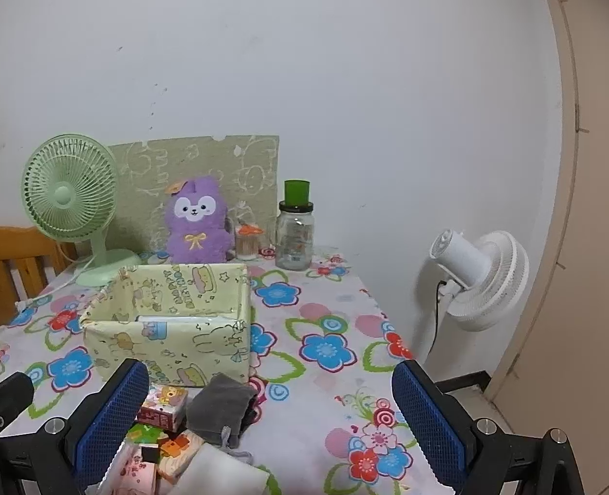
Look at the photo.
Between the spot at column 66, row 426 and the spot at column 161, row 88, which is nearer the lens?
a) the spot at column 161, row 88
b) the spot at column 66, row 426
b) the spot at column 66, row 426
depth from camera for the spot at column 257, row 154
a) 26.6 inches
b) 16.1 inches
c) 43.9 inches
a) 26.6 inches
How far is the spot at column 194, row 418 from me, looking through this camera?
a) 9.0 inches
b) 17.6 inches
a) 9.0 inches
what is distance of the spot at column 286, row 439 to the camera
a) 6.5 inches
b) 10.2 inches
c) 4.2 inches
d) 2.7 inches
b) 10.2 inches
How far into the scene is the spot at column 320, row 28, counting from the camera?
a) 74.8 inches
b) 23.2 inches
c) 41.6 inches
b) 23.2 inches
